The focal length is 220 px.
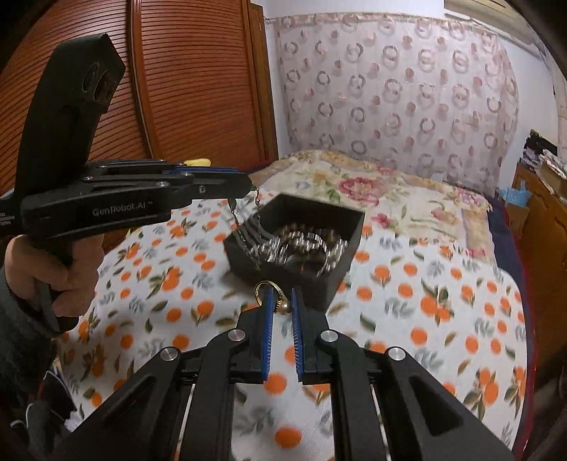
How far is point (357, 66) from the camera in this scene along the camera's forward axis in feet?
4.525

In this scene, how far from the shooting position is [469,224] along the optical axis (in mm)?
724

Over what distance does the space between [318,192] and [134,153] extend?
2.807 ft

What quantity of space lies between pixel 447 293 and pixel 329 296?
160mm

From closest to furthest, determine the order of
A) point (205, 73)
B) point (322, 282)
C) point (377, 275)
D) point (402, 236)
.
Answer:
point (322, 282) < point (377, 275) < point (402, 236) < point (205, 73)

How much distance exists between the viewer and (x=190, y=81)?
731 mm

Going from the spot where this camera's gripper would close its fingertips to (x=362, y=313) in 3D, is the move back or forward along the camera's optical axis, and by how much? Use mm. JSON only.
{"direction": "forward", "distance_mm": 83}

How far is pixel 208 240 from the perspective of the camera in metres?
0.338

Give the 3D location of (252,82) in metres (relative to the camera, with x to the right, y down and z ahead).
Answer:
(-0.173, -0.921, 1.036)

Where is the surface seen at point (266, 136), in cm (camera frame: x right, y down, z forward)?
(-10.4, -67.0, 130.7)

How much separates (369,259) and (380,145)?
73.94 inches

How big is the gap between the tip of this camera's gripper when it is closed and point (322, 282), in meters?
0.065

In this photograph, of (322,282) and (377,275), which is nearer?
(322,282)

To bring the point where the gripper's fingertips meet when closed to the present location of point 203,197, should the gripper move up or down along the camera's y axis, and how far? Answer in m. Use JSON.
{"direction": "up", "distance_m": 0.063}

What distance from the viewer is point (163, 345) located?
7.74 inches

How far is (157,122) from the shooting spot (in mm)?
692

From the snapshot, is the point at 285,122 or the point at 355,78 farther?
the point at 285,122

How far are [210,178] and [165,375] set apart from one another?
11.4 centimetres

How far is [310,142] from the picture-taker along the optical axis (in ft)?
6.895

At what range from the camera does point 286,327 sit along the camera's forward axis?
0.211m

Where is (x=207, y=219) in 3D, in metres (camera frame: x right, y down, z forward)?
(-0.140, -0.038, 0.390)

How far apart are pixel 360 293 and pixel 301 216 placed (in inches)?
5.53

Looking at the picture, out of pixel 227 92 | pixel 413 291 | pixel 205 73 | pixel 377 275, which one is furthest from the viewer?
pixel 227 92

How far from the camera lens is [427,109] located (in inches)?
50.74

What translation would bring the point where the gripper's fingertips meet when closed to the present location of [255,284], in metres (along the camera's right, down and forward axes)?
(-0.033, 0.017, 0.127)

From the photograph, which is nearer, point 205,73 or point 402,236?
point 402,236

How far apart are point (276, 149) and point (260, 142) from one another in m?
0.995
